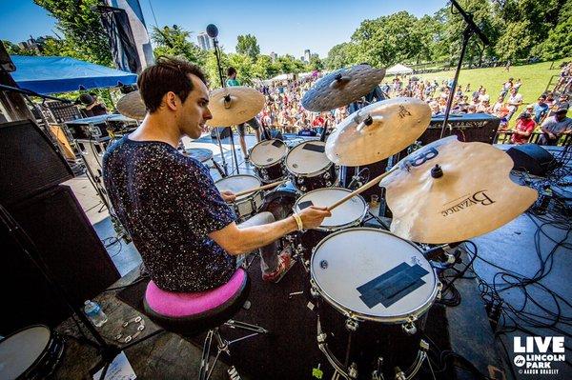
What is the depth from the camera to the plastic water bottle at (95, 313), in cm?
224.6
